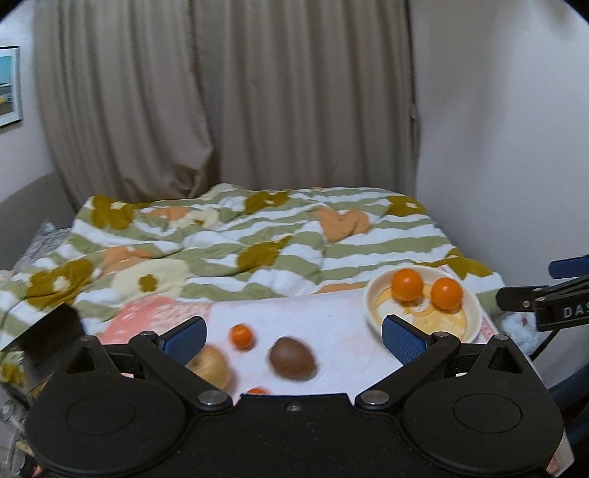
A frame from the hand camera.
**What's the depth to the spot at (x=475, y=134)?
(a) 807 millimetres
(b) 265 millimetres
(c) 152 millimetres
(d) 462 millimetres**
a

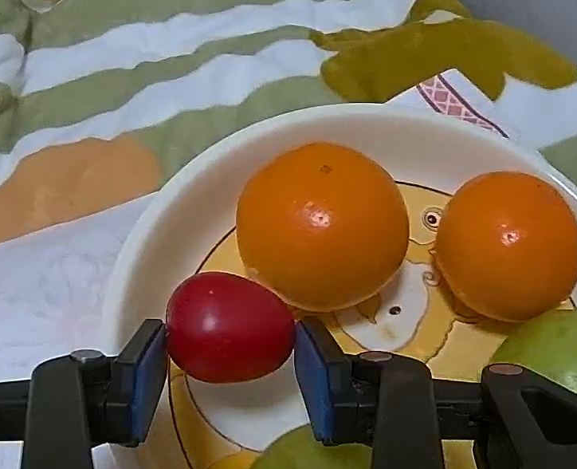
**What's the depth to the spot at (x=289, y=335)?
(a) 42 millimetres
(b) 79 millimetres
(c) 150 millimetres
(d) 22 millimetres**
c

